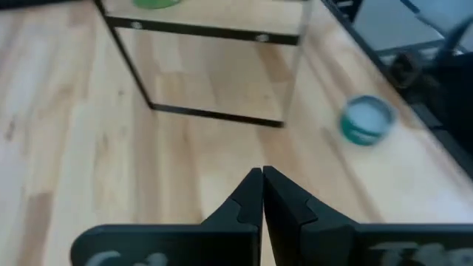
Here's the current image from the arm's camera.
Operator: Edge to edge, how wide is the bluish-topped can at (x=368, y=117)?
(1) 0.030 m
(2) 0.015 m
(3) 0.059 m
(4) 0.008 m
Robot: (3)
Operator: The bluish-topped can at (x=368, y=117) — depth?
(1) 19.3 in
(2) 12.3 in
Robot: (2)
